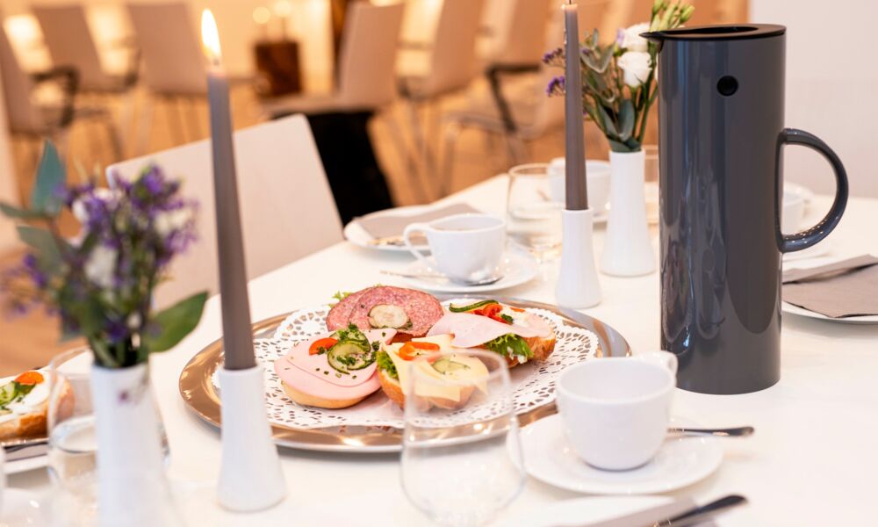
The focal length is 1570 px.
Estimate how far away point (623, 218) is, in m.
1.640
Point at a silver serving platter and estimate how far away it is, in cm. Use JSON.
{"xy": [362, 436], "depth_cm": 121.9}
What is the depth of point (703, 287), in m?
1.293
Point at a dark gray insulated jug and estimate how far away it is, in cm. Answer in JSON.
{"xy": [726, 203], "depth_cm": 127.3}
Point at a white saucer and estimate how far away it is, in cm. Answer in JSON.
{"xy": [632, 481], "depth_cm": 113.6}
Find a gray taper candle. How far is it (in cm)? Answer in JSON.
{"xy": [227, 214], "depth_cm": 108.5}
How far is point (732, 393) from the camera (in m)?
1.299
